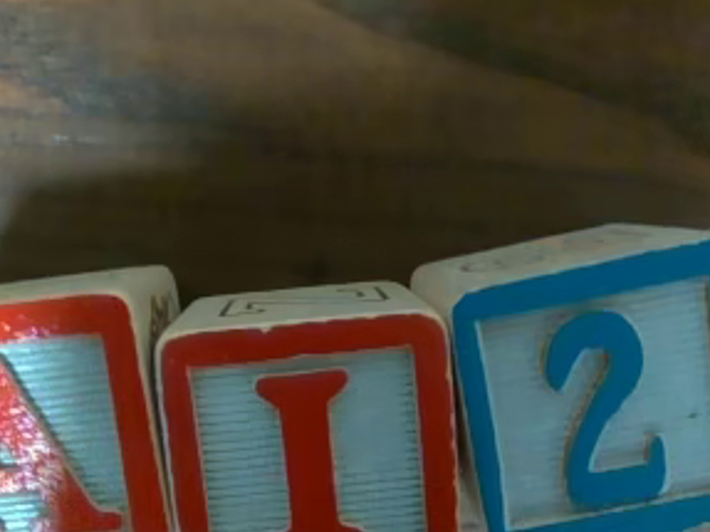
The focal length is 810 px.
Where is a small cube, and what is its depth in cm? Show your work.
Position in the image: (305, 374)
Edge pixels: (168, 454), (454, 427)
Size in pixels = √((454 − 168)² + (454 − 427)²) = 287 px
Real size ≈ 2.9 cm
Depth = focal length × real size / size in pixels = 810 × 2.9 / 287 = 8.2 cm
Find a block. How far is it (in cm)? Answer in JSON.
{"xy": [597, 315], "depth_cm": 7.9}
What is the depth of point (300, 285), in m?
0.109
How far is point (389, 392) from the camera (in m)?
0.080
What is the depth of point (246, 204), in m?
0.107
